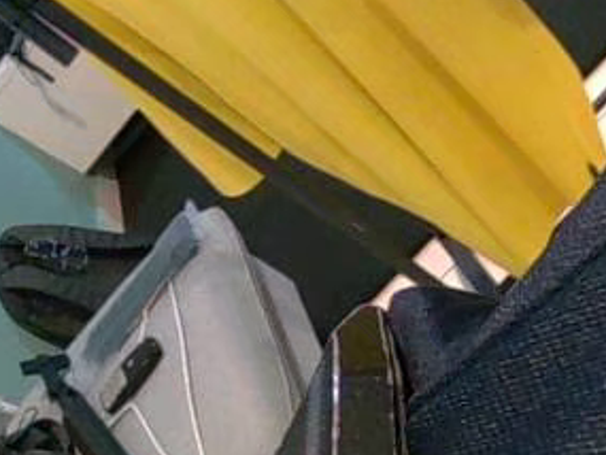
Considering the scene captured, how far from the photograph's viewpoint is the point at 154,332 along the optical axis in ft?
3.586

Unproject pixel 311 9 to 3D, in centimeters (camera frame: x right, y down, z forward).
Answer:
(0.6, -16.1, 63.3)

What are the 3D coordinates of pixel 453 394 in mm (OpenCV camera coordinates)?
(13, 15, 76)

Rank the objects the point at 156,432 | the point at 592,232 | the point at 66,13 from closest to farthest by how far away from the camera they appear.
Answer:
the point at 592,232, the point at 66,13, the point at 156,432

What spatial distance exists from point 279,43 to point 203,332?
17.88 inches

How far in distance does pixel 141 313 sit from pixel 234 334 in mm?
206

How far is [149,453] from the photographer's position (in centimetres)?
97.1

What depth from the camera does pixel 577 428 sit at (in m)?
0.064

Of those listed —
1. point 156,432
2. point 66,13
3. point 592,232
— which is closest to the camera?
point 592,232

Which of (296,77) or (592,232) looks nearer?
(592,232)

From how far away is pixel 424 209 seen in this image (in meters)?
0.766

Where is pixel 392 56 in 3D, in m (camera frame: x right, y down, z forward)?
(0.068, -0.131, 0.656)

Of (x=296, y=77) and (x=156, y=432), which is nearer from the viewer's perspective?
(x=296, y=77)

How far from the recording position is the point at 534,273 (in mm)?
76

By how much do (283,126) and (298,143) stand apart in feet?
0.072

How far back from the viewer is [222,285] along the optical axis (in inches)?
41.64

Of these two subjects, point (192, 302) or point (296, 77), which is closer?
point (296, 77)

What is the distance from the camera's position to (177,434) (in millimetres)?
954

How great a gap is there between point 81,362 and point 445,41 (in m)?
0.763

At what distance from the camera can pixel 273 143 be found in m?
0.765

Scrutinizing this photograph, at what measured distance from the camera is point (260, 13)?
0.646 m

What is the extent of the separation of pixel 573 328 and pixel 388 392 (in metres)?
0.020

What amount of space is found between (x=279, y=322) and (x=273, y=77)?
1.445ft
